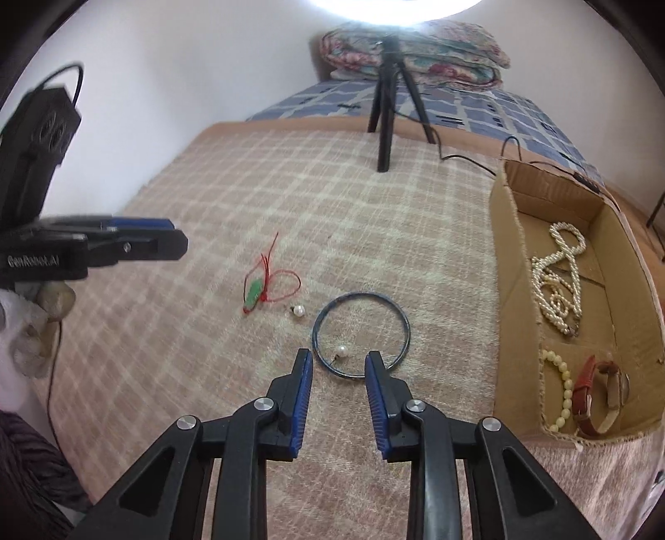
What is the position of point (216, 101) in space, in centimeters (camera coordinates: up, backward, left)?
(50.8, -49.8, 31.9)

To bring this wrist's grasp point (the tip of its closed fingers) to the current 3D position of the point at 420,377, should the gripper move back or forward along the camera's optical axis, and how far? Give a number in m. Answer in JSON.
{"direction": "forward", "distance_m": 0.029}

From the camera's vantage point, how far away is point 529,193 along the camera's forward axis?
21.1cm

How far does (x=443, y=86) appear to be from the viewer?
696 mm

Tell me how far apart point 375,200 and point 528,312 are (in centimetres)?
20.1

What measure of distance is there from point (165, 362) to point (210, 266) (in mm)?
108

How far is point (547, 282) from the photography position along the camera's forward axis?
0.570 feet

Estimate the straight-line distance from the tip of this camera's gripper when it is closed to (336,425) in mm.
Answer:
56

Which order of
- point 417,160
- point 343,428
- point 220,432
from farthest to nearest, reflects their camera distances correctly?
1. point 417,160
2. point 343,428
3. point 220,432

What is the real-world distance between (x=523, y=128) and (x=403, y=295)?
70.0 cm

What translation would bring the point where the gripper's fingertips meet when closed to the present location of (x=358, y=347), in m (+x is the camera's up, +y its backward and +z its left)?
(-0.005, -0.049, -0.016)

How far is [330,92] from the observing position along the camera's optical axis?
2.289 feet

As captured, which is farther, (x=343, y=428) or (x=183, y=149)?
(x=183, y=149)

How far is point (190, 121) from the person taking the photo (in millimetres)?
459

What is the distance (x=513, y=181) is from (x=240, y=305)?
1.009ft

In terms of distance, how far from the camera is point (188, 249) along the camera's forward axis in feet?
0.863

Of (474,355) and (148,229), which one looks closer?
(148,229)

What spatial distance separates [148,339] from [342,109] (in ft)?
2.034

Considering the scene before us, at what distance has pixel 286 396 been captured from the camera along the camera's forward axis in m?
0.084

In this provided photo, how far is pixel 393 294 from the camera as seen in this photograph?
0.199 m

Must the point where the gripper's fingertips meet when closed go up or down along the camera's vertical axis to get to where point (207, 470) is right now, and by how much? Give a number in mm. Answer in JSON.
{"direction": "down", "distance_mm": 21}

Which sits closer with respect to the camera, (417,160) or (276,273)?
(276,273)

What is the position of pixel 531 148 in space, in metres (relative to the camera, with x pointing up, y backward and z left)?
(0.316, -0.379, -0.441)

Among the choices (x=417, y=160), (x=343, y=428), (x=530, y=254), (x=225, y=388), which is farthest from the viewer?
(x=417, y=160)

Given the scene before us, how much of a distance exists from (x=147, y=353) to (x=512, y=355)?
30.0 cm

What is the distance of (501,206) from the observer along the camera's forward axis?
7.43 inches

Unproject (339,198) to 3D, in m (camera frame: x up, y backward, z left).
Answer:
(0.102, -0.276, -0.005)
